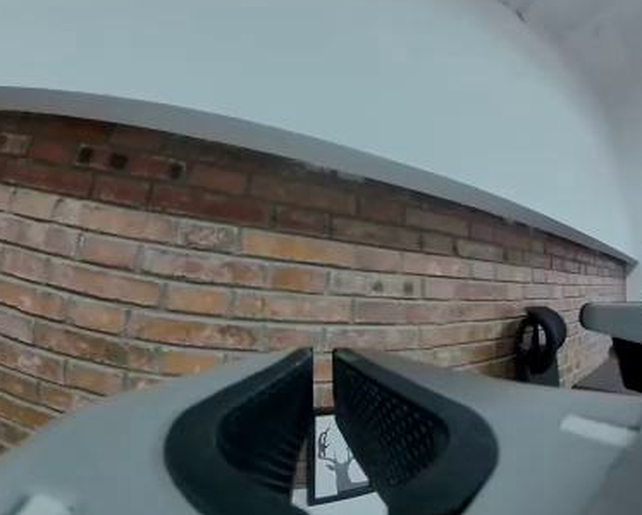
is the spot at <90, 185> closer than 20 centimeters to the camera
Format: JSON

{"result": false}

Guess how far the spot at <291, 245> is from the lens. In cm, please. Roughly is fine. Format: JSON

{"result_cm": 51}

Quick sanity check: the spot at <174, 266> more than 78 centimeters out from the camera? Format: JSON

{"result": false}

